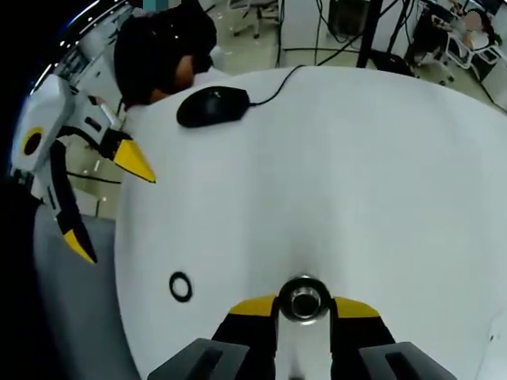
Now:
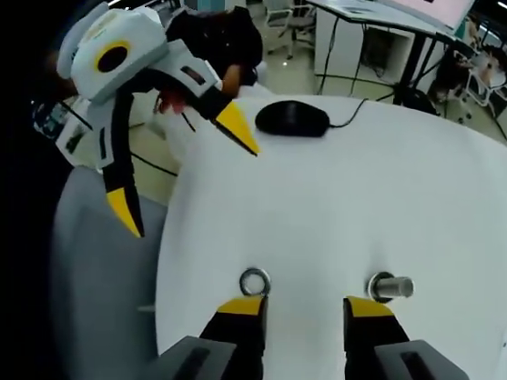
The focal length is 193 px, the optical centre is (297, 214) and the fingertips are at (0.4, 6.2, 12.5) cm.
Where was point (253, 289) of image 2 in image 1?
[181, 292]
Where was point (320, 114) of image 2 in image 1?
[241, 94]
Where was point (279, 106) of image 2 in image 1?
[197, 96]
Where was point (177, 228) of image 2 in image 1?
[126, 241]
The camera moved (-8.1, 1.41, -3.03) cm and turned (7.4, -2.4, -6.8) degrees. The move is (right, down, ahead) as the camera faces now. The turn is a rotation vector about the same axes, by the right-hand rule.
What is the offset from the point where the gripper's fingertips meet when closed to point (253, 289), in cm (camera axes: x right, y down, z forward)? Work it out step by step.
Same point in image 1: (181, 292)
Lens distortion: too large to triangulate
Depth ≈ 19.9 cm
Right of the camera ≈ -4.8 cm
Down from the camera ≈ 8.3 cm
From the fingertips = (right, down, depth) − fingertips = (-4.8, 8.3, 19.9) − (0.4, 6.2, 12.5) = (-5.2, 2.1, 7.4) cm
Between the fingers? no
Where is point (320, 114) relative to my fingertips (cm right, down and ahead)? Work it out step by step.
Same point in image 1: (241, 94)
Lens distortion: too large to triangulate
Depth ≈ 25.8 cm
Right of the camera ≈ 3.5 cm
Down from the camera ≈ -15.0 cm
From the fingertips = (right, down, depth) − fingertips = (3.5, -15.0, 25.8) − (0.4, 6.2, 12.5) = (3.1, -21.2, 13.3) cm
Between the fingers? no
